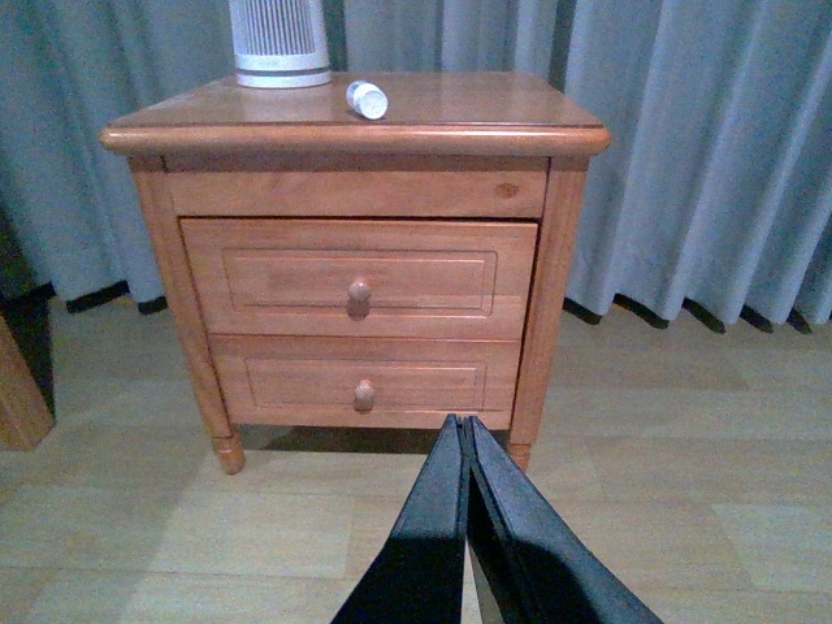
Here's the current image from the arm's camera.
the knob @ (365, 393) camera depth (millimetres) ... 667
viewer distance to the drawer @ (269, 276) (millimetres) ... 584
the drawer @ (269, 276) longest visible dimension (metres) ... 0.38
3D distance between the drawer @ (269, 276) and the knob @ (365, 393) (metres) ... 0.19
